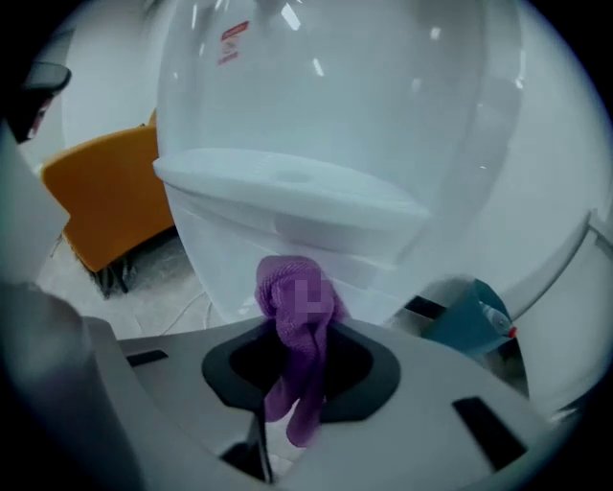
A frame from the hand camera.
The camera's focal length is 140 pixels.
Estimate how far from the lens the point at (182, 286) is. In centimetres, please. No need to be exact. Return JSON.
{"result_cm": 45}
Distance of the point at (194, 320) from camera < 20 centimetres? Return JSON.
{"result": false}
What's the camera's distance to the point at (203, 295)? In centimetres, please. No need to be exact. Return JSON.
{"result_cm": 44}
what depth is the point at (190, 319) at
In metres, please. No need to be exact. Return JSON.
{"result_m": 0.38}
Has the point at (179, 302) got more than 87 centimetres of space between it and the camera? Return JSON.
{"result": false}
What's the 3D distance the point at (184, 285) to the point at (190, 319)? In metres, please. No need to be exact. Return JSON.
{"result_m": 0.14}
